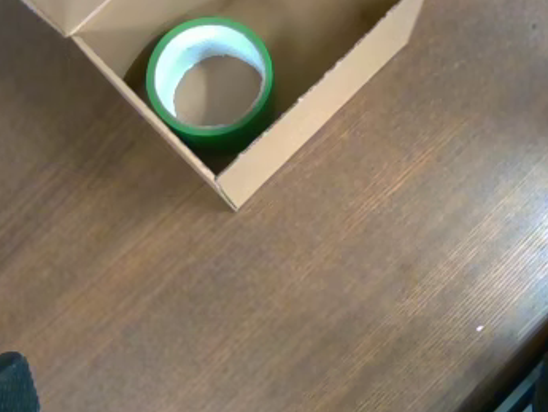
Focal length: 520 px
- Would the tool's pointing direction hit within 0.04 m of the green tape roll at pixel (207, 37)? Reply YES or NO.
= NO
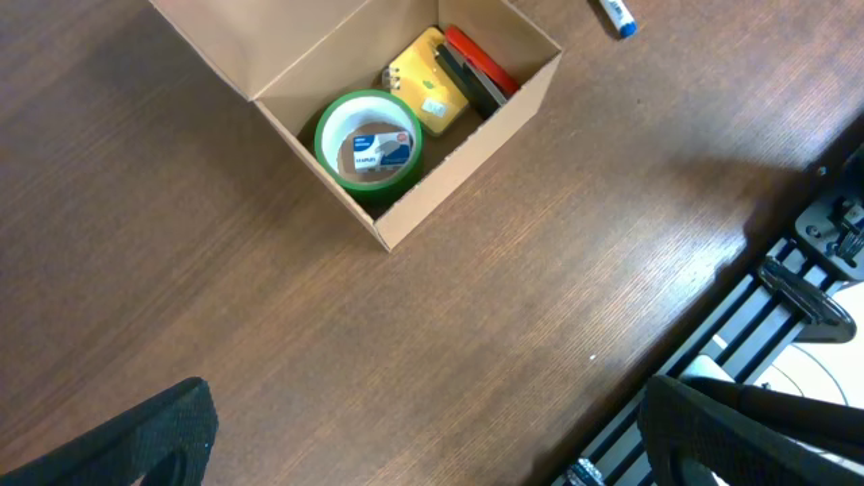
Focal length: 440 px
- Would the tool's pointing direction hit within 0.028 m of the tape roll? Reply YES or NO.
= NO
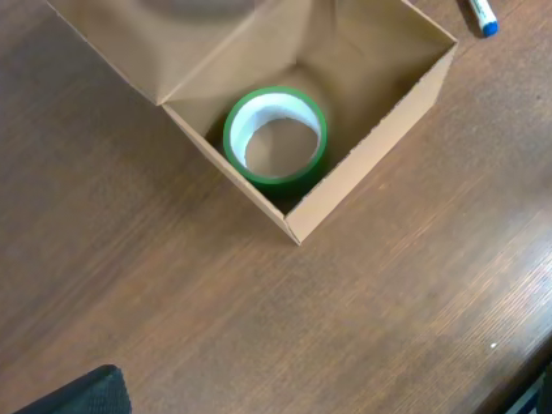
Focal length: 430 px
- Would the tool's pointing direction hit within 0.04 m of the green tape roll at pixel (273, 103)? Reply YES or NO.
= NO
